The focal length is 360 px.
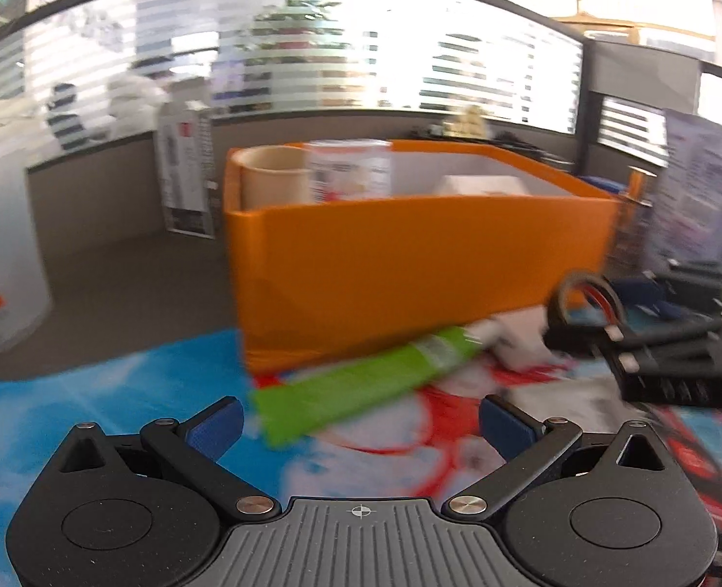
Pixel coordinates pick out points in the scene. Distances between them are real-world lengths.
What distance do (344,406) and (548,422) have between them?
116mm

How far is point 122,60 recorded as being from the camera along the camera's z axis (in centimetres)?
29.0

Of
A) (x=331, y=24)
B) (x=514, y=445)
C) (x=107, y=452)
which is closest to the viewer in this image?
(x=107, y=452)

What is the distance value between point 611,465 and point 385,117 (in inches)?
18.79

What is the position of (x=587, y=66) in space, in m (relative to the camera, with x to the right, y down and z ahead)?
(0.438, -0.451, 0.501)

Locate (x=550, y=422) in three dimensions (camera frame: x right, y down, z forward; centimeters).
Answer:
(5.5, 3.6, 8.9)

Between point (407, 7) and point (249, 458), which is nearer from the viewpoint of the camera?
point (249, 458)

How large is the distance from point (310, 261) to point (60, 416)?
0.191 m

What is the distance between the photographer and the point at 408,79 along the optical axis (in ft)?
1.428

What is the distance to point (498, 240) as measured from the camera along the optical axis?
0.671ft

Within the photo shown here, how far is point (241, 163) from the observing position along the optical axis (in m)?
0.266

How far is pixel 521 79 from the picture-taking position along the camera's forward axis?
0.484 metres

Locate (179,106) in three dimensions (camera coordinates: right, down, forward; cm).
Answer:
(-19.2, -20.0, 31.3)

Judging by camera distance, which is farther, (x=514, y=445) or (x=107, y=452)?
(x=514, y=445)

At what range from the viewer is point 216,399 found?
0.192 meters

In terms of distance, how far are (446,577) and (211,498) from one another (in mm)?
47

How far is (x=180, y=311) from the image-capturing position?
0.267 metres

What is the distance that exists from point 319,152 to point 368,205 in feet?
0.313

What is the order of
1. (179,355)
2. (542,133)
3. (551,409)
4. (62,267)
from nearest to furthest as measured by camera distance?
(551,409) → (179,355) → (62,267) → (542,133)

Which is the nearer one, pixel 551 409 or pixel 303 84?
pixel 551 409

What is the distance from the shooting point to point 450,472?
0.517 ft

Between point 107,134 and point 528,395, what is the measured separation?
0.500 meters

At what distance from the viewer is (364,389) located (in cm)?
19.2
